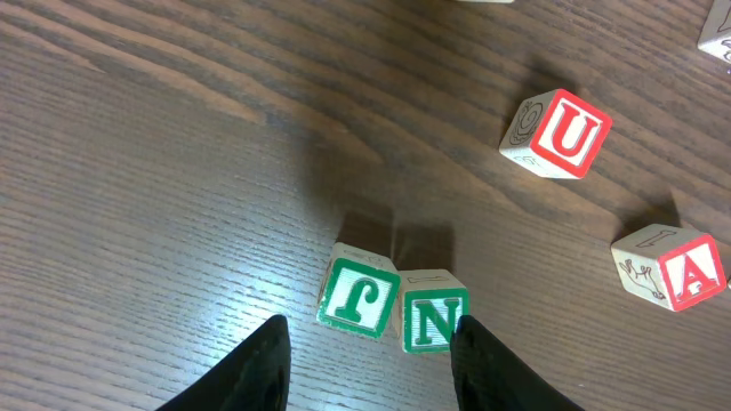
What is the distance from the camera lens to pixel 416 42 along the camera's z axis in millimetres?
179

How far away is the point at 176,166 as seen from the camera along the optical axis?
0.173 metres

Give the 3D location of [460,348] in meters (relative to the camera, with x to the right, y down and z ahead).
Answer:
(0.023, 0.036, 0.093)

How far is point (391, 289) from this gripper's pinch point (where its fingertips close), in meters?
0.064

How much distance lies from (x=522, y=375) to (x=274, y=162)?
14.3 cm

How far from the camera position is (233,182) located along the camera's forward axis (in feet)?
0.580

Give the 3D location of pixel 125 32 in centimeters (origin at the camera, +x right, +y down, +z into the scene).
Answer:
(-10.9, -7.8, 16.5)

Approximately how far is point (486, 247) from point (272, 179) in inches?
4.48

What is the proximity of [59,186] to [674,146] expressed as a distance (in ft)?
1.019

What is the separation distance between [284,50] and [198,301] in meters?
0.128

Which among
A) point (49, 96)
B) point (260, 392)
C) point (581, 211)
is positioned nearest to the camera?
point (260, 392)

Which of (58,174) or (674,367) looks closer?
(58,174)

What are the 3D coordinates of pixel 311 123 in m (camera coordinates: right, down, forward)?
(-0.027, -0.040, 0.178)

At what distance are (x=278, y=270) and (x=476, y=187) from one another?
108 mm

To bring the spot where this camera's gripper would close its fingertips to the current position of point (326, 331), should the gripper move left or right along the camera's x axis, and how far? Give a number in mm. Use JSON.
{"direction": "left", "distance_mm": 20}

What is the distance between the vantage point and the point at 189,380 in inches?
7.24

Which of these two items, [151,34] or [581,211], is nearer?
[151,34]

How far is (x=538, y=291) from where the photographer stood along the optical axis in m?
0.199

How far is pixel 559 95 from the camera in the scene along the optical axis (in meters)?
0.159

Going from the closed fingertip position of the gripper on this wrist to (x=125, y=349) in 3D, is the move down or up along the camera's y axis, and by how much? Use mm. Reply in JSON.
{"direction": "down", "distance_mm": 36}

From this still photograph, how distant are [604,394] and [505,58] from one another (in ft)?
0.641

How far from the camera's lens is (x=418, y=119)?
18.3 cm

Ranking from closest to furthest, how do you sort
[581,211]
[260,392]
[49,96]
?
1. [260,392]
2. [49,96]
3. [581,211]

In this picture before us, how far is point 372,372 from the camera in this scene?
19.4cm

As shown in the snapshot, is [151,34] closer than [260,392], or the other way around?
[260,392]

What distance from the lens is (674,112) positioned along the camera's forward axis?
0.197 m

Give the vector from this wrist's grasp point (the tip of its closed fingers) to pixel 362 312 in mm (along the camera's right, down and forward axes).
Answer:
(-1, 12, 63)
